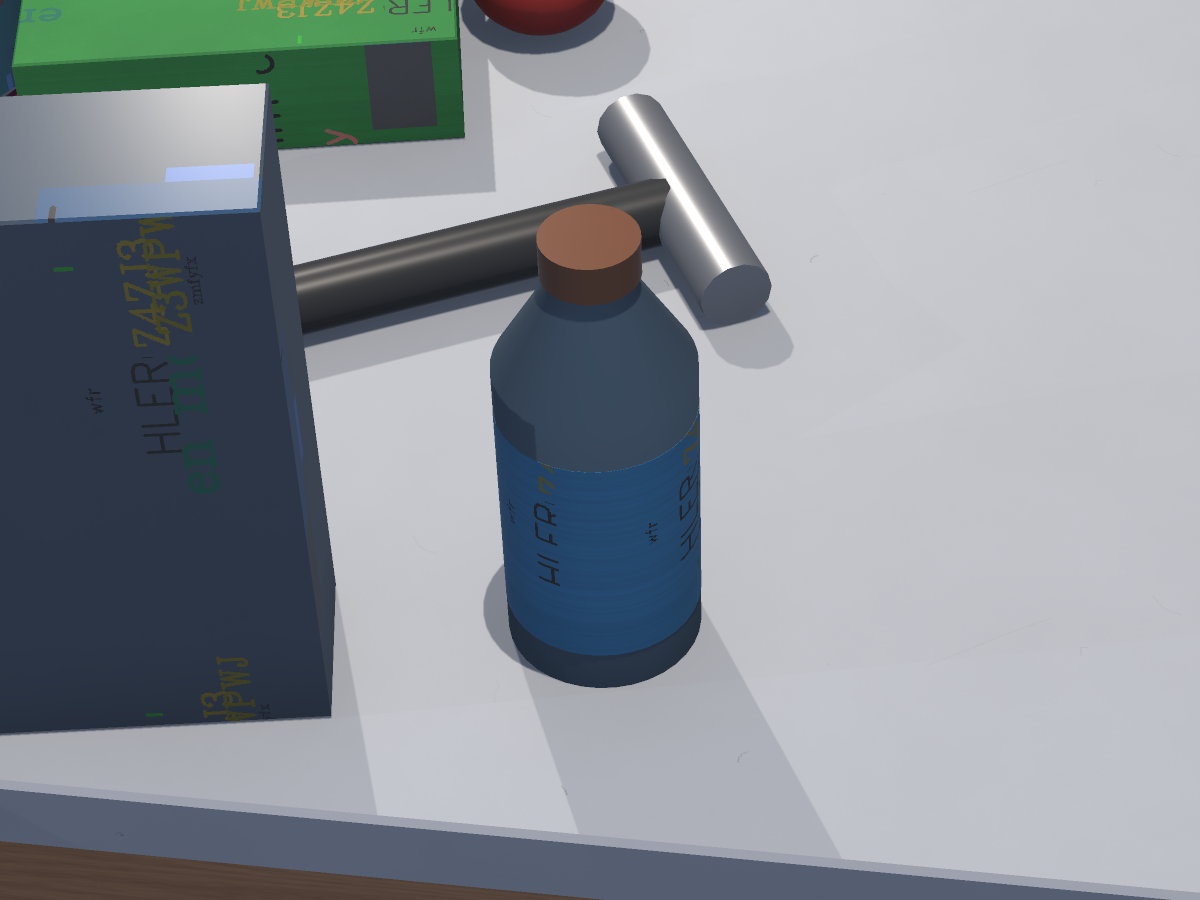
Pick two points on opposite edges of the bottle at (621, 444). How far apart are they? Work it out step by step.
Actual size ≈ 6.1 cm
Edges: (495, 448), (699, 443)
Apparent size = √((699 - 495)² + (448 - 443)²) = 204 px
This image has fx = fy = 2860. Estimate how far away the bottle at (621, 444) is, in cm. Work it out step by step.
Distance = focal length × actual size / apparent size = 2860 × 6.1 / 204 = 85.5 cm
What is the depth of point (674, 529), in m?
0.865
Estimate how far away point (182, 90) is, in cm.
79.7
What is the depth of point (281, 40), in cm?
108.1
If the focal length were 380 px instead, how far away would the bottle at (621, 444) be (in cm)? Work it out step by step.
Distance = focal length × actual size / apparent size = 380 × 6.1 / 204 = 11.4 cm
